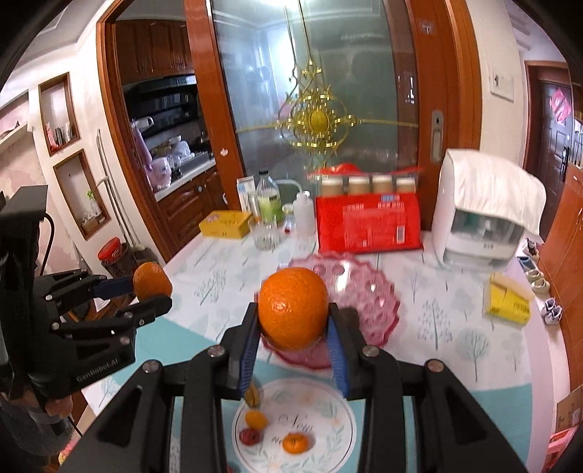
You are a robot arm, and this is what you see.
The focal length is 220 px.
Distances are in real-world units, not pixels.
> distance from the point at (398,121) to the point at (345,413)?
It comes to 71.6 cm.
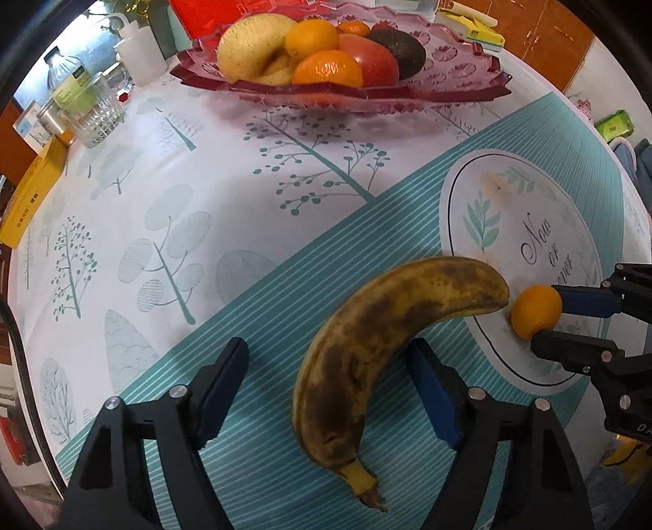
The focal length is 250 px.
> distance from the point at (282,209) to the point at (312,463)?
It comes to 14.6 cm.
